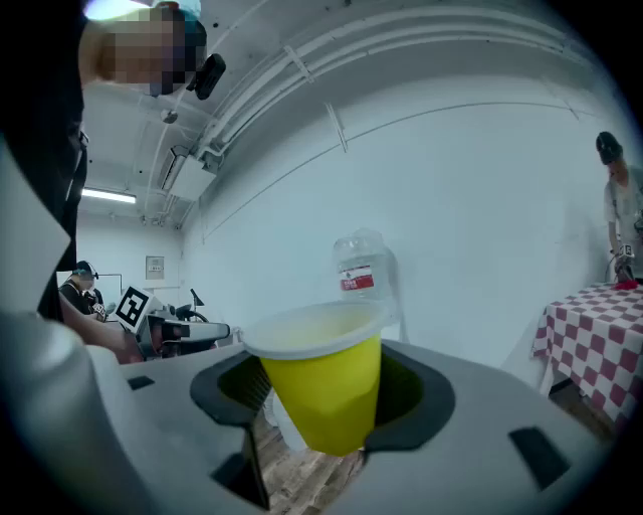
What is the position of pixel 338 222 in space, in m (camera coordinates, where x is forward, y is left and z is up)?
(0.968, -0.104, 0.243)

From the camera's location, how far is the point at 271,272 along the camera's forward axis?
4.100ft

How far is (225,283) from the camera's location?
1643 millimetres

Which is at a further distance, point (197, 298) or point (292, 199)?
point (197, 298)

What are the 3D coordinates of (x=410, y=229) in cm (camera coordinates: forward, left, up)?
(75.2, -48.2, 16.5)

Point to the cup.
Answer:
[323, 393]

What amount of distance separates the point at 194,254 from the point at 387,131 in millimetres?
3182

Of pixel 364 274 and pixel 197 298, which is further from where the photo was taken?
pixel 197 298

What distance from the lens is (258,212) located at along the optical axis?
1365 millimetres

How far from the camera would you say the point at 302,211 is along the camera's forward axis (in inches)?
43.62

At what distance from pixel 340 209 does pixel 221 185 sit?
1914mm

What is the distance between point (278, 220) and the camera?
1.226 m

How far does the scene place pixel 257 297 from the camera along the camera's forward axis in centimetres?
133.5

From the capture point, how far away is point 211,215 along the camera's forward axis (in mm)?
1916

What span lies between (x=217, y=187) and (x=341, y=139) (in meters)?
1.937

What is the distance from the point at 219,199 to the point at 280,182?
4.004 ft

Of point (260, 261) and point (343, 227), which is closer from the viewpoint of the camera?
point (343, 227)

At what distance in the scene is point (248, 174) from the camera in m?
1.491
